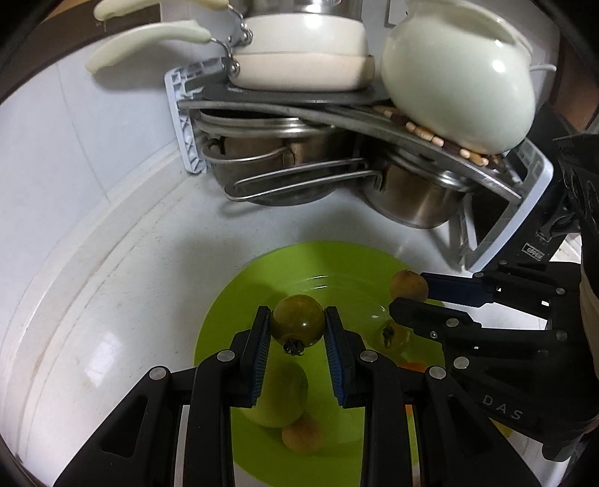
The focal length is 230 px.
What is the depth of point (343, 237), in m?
0.25
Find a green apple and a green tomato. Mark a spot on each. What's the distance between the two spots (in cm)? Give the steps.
Green apple: at (277, 401), depth ≈ 11.3 cm
Green tomato: at (297, 321), depth ≈ 10.3 cm
Difference in the image plane ≈ 5.5 cm
Depth difference = 11.3 - 10.3 = 1.0 cm
Straight-line distance = √(difference in the image plane² + depth difference²) = √(5.5² + 1.0²) = 5.6 cm
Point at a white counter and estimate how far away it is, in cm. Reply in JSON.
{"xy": [112, 299], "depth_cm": 18.9}
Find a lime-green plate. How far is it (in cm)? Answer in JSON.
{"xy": [261, 284], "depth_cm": 19.6}
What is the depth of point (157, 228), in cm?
25.1
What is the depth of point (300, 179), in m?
0.21
